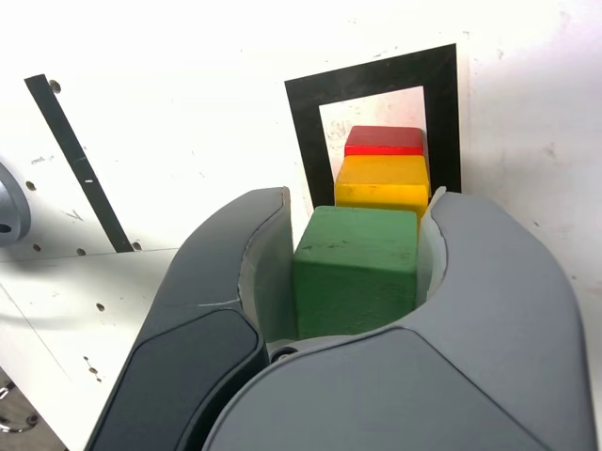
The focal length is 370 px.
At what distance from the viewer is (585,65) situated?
0.186 metres

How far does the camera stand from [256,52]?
0.720ft

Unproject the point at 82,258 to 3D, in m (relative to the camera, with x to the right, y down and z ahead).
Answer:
(-0.203, 0.031, 0.343)

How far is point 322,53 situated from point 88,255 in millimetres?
275

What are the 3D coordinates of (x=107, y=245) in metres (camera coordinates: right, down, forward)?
(-0.171, 0.018, 0.327)

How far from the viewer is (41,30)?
24.3 cm

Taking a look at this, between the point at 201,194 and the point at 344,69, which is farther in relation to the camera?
the point at 201,194

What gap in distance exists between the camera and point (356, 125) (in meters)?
0.227

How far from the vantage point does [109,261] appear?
0.336m

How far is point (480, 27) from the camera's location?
0.618ft

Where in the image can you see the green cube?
(356, 263)

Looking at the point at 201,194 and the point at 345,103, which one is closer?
the point at 345,103

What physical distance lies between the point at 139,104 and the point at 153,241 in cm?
11.4

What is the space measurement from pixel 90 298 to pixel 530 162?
15.55 inches

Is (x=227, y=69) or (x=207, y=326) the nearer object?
(x=207, y=326)

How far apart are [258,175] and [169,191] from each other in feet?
0.247

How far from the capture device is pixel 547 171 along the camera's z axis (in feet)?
0.704

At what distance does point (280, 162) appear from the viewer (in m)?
0.250
